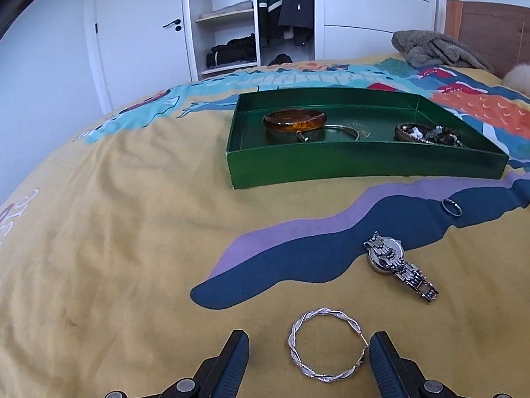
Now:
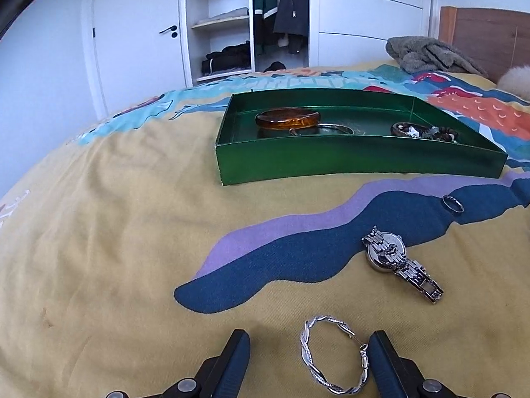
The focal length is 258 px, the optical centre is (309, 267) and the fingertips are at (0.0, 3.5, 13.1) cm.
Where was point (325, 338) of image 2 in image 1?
[328, 335]
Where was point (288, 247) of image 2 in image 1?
[296, 250]
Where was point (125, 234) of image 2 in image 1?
[141, 236]
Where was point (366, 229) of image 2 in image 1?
[368, 233]
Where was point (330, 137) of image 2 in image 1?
[336, 143]
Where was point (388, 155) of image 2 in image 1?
[391, 159]
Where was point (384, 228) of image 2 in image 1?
[385, 233]
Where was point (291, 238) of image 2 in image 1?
[299, 241]
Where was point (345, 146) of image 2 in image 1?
[350, 151]
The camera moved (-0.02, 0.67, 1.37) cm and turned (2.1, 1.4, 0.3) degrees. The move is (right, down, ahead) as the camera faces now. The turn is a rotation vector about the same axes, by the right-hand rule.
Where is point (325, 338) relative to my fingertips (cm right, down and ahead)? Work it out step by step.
In image 1: (328, 335)
Lens distortion: small
With the camera's turn undone = (328, 335) rotated by (-2.1, -1.4, -0.3) degrees = (322, 345)
Shift in y = 345 - 338 = 7 px, too small to triangulate
Depth by eye: about 11.1 cm
Right of the camera = (x - centre x) * depth / focal length = (325 - 309) * 11.1 / 258 = 0.7 cm
Down from the camera = (y - centre y) * depth / focal length = (338 - 267) * 11.1 / 258 = 3.1 cm
Offset = (right, down, depth) - fingertips = (0.7, 3.1, 11.1) - (0.0, 3.5, 13.1) = (0.7, -0.4, -2.0) cm
Between the fingers? yes
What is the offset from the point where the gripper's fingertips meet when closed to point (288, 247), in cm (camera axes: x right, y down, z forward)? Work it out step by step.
In image 1: (296, 250)
Lens distortion: small
With the camera's turn undone = (296, 250) rotated by (-2.1, -1.4, -0.3) degrees = (290, 260)
Shift in y = 260 - 247 = 13 px
Pixels from centre = 260 - 267 = -7 px
Depth = (focal length * move down - pixels from centre * move ahead) / shift = (258 * 0.67 - (-7) * 1.37) / 13 = (172.86 - (-9.59)) / 13 = 182.45 / 13 = 14.0 cm
Right of the camera = (x - centre x) * depth / focal length = (288 - 309) * 14.0 / 258 = -1.1 cm
Down from the camera = (y - centre y) * depth / focal length = (247 - 267) * 14.0 / 258 = -1.1 cm
Offset = (right, down, depth) - fingertips = (-1.1, -1.1, 14.0) - (0.0, 3.5, 13.1) = (-1.1, -4.6, 0.9) cm
Between the fingers? no
